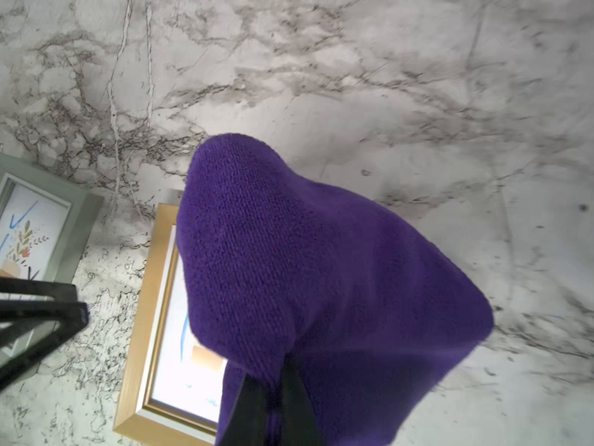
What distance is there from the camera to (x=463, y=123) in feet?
0.739

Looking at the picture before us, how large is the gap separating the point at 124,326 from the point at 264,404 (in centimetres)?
24.1

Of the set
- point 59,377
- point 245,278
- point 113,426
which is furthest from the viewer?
point 59,377

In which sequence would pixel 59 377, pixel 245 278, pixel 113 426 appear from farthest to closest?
pixel 59 377
pixel 113 426
pixel 245 278

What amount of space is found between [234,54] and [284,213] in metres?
0.241

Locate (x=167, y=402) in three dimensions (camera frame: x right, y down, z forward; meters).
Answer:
(-0.116, 0.150, 0.215)

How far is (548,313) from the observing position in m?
0.204

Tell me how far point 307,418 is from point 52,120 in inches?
16.07

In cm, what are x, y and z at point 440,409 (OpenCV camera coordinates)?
(10.6, 13.1, 20.2)

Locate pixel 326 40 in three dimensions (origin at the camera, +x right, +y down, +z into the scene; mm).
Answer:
(27, -167, 246)

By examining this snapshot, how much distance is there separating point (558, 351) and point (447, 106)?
0.190 metres

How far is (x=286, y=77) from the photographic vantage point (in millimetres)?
246

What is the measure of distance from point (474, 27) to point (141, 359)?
1.329 ft

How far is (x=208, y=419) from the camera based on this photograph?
0.690 ft

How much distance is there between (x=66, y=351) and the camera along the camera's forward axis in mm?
238

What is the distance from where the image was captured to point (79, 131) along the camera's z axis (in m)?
0.270

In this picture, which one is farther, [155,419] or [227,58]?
[227,58]

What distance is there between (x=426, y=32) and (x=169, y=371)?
14.54 inches

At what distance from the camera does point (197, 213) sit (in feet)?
0.282

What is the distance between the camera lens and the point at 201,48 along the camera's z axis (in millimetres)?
261

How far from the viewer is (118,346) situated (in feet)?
0.767

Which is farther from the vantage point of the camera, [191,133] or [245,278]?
[191,133]
